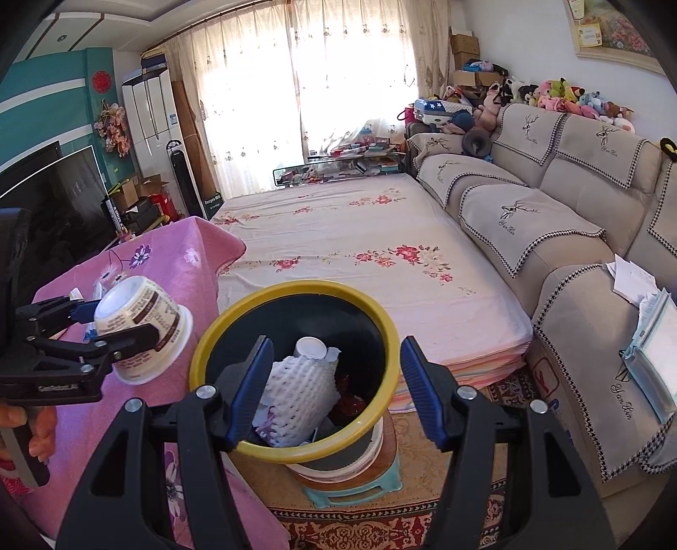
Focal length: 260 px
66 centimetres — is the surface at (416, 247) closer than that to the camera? No
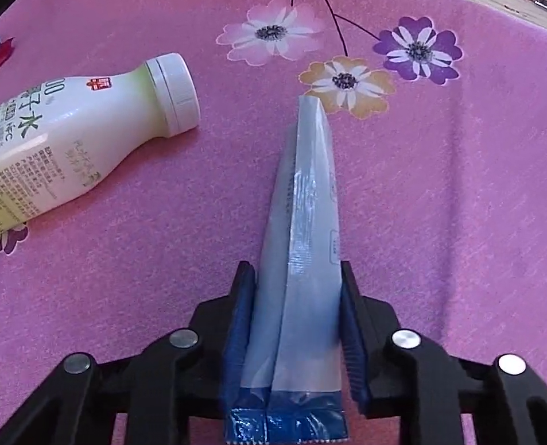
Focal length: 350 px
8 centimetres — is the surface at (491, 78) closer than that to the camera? No
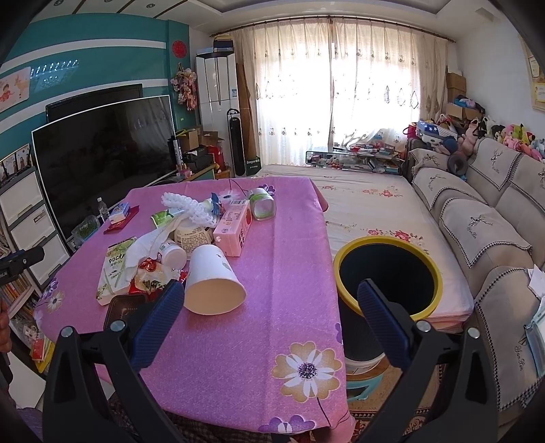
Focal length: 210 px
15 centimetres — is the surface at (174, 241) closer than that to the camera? No
